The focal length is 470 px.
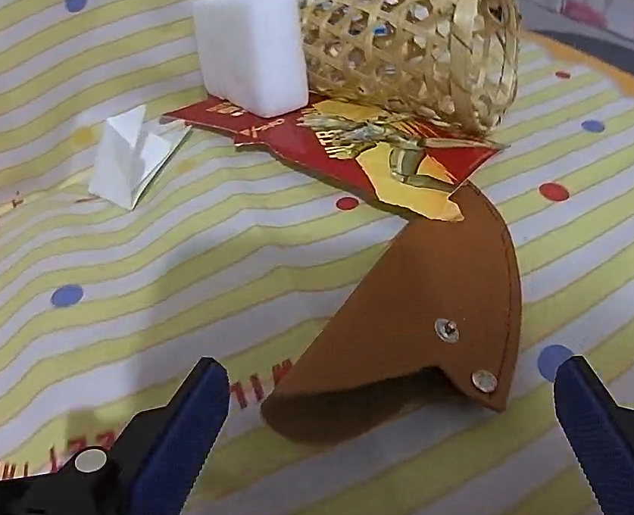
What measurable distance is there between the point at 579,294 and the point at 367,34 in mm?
161

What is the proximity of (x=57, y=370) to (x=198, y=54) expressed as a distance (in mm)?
243

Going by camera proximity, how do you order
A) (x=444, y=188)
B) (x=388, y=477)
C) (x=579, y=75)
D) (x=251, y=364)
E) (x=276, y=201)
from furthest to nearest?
(x=579, y=75), (x=276, y=201), (x=444, y=188), (x=251, y=364), (x=388, y=477)

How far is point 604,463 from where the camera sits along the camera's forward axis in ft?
0.24

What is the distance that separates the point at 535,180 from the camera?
206 mm

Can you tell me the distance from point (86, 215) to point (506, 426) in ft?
0.73

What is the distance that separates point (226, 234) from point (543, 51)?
29.4cm

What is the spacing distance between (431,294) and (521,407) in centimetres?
4.5

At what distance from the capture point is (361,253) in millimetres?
179

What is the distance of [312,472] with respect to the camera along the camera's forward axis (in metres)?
0.12

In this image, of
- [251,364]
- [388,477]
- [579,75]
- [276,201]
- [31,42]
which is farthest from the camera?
[579,75]

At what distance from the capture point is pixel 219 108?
275 mm

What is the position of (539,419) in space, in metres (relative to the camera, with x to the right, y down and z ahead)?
(0.064, 0.049, 0.122)

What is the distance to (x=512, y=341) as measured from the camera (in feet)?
0.43

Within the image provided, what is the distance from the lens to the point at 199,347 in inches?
5.85

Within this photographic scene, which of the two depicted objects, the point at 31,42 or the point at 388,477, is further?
the point at 31,42

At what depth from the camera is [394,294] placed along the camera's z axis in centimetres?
13.8

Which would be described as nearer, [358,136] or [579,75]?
[358,136]

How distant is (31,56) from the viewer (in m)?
0.24

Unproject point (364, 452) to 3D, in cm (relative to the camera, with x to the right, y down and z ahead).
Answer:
(1.2, 5.4, 12.0)

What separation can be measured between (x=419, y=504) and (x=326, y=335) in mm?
52

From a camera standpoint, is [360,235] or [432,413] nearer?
[432,413]

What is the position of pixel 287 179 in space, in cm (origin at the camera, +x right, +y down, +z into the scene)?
(-1.4, -3.6, 21.8)
